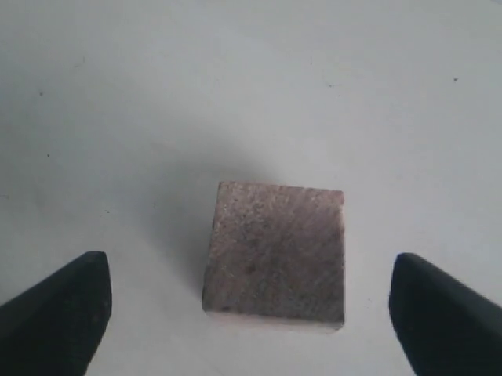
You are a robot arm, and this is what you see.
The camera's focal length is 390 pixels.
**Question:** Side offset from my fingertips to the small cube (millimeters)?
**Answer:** 10 mm to the right.

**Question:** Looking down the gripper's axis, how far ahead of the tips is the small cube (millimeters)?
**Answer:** Approximately 10 mm.

